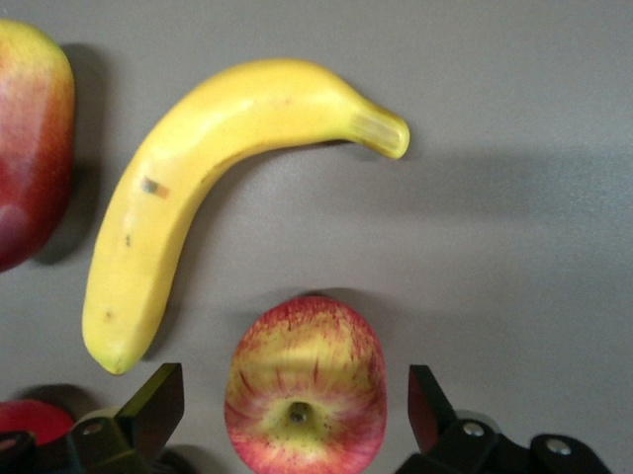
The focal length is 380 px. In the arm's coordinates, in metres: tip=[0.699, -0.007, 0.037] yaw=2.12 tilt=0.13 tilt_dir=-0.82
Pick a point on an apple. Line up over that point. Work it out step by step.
Apple: pixel (305, 395)
Where the gripper would land: (295, 385)
Error right in the image ≈ 0.008 m
Error up in the image ≈ 0.008 m (measured in the arm's xy plane; from this camera angle, the point appears below the landing spot)
Image right, in the arm's axes = (cos(yaw), sin(yaw)) = (cos(2.12), sin(2.12)) = (-0.522, 0.853)
Image up, in the arm's axes = (-sin(yaw), cos(yaw)) = (-0.853, -0.522)
Move = error right * image right + error up * image up = 0.008 * (-0.522, 0.853) + 0.008 * (-0.853, -0.522) = (-0.011, 0.003) m
New position = tip + move = (0.699, -0.007) + (-0.011, 0.003) = (0.688, -0.004) m
Length of the move = sqrt((-0.011)^2 + 0.003^2) = 0.011 m
Lined up already (within 0.02 m)? 0.011 < 0.02, so yes
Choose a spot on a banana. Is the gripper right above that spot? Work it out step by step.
Banana: pixel (198, 188)
Where the gripper would land: (295, 385)
Error right in the image ≈ -0.043 m
Error up in the image ≈ 0.085 m
Image right, in the arm's axes = (cos(yaw), sin(yaw)) = (cos(2.12), sin(2.12)) = (-0.522, 0.853)
Image up, in the arm's axes = (-sin(yaw), cos(yaw)) = (-0.853, -0.522)
Move = error right * image right + error up * image up = -0.043 * (-0.522, 0.853) + 0.085 * (-0.853, -0.522) = (-0.050, -0.081) m
New position = tip + move = (0.699, -0.007) + (-0.050, -0.081) = (0.649, -0.088) m
Length of the move = sqrt((-0.050)^2 + (-0.081)^2) = 0.095 m
Lined up (within 0.02 m)? 0.095 >= 0.02, so no
